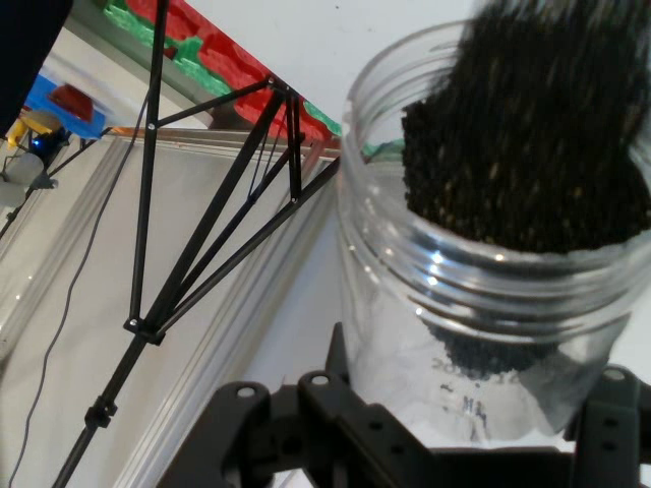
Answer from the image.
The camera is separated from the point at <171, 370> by 127 centimeters.
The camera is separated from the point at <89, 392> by 154 centimeters.
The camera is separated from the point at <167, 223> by 172 centimeters.
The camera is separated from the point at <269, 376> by 105 centimeters.
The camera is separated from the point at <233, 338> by 116 centimeters.
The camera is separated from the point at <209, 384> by 115 centimeters.
